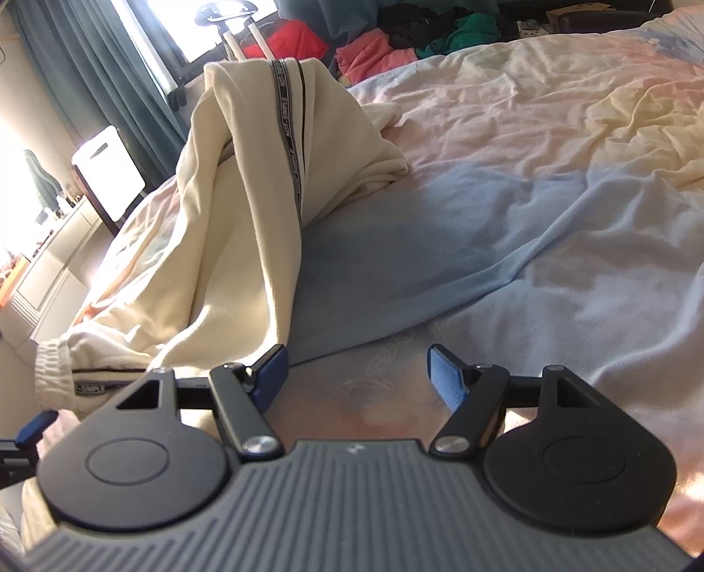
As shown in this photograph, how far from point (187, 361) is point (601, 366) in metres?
0.25

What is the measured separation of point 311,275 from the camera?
0.26 metres

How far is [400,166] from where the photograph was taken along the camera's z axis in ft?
1.02

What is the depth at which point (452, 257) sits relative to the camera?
0.729 ft

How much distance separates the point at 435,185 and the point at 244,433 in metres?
0.27

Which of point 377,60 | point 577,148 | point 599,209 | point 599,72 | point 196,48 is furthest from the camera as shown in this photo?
point 196,48

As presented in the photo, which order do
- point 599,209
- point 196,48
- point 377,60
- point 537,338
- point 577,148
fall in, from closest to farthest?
1. point 537,338
2. point 599,209
3. point 577,148
4. point 377,60
5. point 196,48

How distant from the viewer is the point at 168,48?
126.1 centimetres

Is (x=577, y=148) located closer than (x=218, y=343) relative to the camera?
No

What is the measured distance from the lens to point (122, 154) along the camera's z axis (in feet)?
3.69

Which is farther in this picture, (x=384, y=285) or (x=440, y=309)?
(x=384, y=285)

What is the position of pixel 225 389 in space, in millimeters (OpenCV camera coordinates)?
(-36, 31, 79)

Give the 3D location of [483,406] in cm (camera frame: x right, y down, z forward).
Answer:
(3.1, 3.3, 7.2)

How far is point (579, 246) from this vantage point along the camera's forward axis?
180 mm

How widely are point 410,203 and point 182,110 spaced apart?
5.789 feet

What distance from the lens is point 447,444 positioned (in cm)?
5.7

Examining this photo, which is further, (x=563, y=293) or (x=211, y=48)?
(x=211, y=48)

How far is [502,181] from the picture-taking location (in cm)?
25.5

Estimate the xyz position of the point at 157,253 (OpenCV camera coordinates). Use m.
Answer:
(-0.314, -0.033, 0.443)

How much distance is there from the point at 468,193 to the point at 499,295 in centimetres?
11.0

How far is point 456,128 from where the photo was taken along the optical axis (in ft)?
1.12

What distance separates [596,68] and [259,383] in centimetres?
59.9

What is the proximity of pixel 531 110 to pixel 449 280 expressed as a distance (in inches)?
10.77
